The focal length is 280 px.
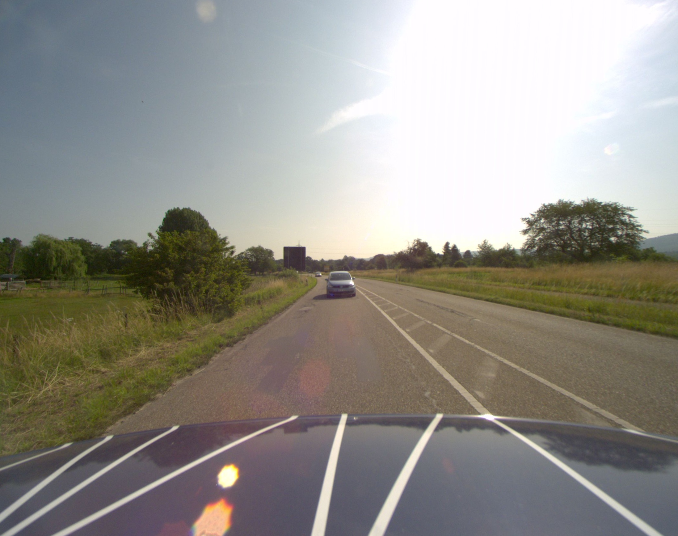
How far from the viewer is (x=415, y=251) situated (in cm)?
5858

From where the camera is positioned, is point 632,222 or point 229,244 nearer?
point 229,244

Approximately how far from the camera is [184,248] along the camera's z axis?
39.2 ft

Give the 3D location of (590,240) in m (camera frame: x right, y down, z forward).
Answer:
(49.18, -5.26, 54.29)

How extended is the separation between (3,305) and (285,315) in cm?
3886

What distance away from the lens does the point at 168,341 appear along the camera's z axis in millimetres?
7452

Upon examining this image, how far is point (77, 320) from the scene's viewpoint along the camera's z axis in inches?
744

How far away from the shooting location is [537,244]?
5723cm

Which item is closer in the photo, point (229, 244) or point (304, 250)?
point (229, 244)

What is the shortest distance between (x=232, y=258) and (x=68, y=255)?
9301cm

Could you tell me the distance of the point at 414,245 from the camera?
57.4m

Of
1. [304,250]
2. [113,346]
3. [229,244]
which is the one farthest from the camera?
[304,250]

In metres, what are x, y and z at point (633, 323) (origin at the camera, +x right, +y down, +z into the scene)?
(8.56, 1.63, 7.98)

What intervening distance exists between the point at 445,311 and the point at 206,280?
8.86 meters

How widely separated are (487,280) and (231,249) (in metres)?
24.3

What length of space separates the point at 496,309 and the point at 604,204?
210 feet

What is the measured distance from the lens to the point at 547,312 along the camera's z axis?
29.7 feet

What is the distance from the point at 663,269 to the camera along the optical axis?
58.6 ft

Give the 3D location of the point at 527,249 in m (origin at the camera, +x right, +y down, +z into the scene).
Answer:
(41.08, -3.90, 60.53)

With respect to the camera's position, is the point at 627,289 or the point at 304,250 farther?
the point at 304,250

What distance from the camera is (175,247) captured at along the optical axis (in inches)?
433

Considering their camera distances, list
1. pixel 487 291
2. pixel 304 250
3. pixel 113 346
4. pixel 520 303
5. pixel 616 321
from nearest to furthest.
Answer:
pixel 113 346 < pixel 616 321 < pixel 520 303 < pixel 487 291 < pixel 304 250

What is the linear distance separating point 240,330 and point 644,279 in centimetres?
1913
